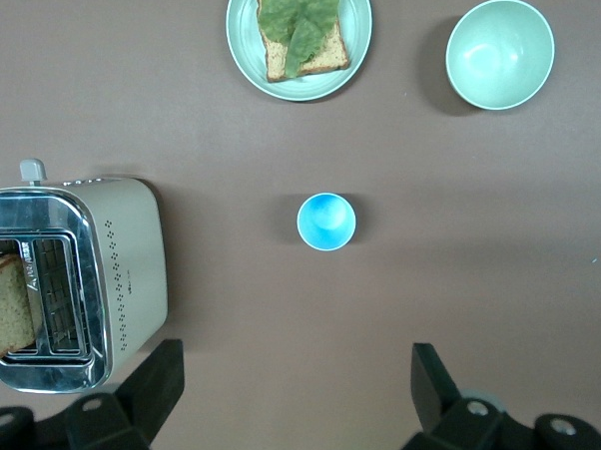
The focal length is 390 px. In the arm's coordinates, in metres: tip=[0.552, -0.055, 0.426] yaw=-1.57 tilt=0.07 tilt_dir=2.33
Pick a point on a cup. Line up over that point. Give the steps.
Cup: at (327, 221)
Where the gripper would land: (330, 221)
Error right in the image ≈ -0.003 m
Error up in the image ≈ 0.000 m
Image right, in the arm's axes = (cos(yaw), sin(yaw)) = (cos(-1.57), sin(-1.57)) = (0.001, -1.000)
Image up, in the arm's axes = (-sin(yaw), cos(yaw)) = (1.000, 0.001)
Move = error right × image right + error up × image up = -0.003 × (0.001, -1.000) + 0.000 × (1.000, 0.001) = (0.000, 0.003) m
Target = tip + move = (0.552, -0.055) + (0.000, 0.003) = (0.552, -0.052) m
Length of the move = √(0.000² + 0.003²) = 0.003 m
Lined up before the move (within 0.02 m)? 0.003 < 0.02, so yes
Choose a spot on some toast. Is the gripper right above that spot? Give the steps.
Toast: at (13, 308)
Where the gripper would land: (330, 221)
Error right in the image ≈ -0.363 m
Error up in the image ≈ -0.075 m
Image right, in the arm's axes = (cos(yaw), sin(yaw)) = (cos(-1.57), sin(-1.57)) = (0.001, -1.000)
Image up, in the arm's axes = (-sin(yaw), cos(yaw)) = (1.000, 0.001)
Move = error right × image right + error up × image up = -0.363 × (0.001, -1.000) + (-0.075) × (1.000, 0.001) = (-0.075, 0.363) m
Target = tip + move = (0.552, -0.055) + (-0.075, 0.363) = (0.477, 0.308) m
Length of the move = √((-0.075)² + 0.363²) = 0.371 m
Lined up (within 0.02 m)? 0.371 ≥ 0.02, so no
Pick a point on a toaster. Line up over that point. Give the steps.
Toaster: at (79, 278)
Where the gripper would land: (330, 221)
Error right in the image ≈ -0.281 m
Error up in the image ≈ -0.040 m
Image right, in the arm's axes = (cos(yaw), sin(yaw)) = (cos(-1.57), sin(-1.57)) = (0.001, -1.000)
Image up, in the arm's axes = (-sin(yaw), cos(yaw)) = (1.000, 0.001)
Move = error right × image right + error up × image up = -0.281 × (0.001, -1.000) + (-0.040) × (1.000, 0.001) = (-0.040, 0.281) m
Target = tip + move = (0.552, -0.055) + (-0.040, 0.281) = (0.512, 0.226) m
Length of the move = √((-0.040)² + 0.281²) = 0.284 m
Lined up before the move (within 0.02 m)? 0.284 ≥ 0.02, so no
